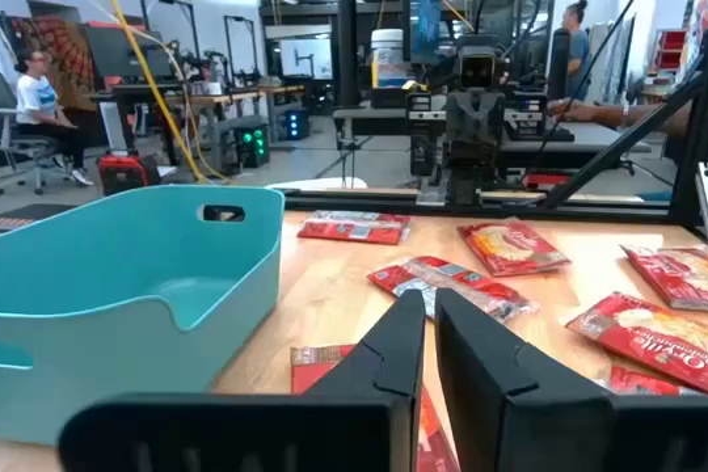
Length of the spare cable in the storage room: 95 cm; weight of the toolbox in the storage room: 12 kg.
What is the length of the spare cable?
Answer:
95 cm
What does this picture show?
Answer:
A robot gripper reaches over a wooden table with a teal plastic bin and scattered red packets, in a busy workshop with people in the background.
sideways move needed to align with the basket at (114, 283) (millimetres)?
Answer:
302 left
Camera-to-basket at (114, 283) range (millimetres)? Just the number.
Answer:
441
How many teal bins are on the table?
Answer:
One
